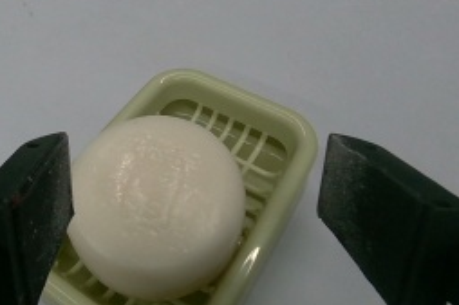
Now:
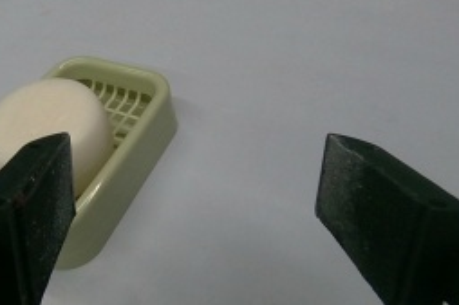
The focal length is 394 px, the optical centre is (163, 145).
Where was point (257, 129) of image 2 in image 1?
hidden
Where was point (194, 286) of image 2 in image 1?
out of view
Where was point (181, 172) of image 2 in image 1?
[316, 256]
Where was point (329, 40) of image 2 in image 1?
out of view
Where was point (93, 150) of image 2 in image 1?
[231, 245]
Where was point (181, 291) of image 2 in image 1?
out of view
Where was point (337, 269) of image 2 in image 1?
out of view
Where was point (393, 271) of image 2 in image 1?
on the gripper
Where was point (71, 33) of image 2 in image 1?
[156, 18]
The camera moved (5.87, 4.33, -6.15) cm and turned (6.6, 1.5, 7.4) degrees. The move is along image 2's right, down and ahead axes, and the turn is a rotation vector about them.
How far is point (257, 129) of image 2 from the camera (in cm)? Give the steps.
Same point in image 1: hidden, so can't triangulate
Estimated depth ≈ 24.3 cm
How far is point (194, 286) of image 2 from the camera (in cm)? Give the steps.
Same point in image 1: out of view, so can't triangulate
Estimated depth ≈ 18.4 cm
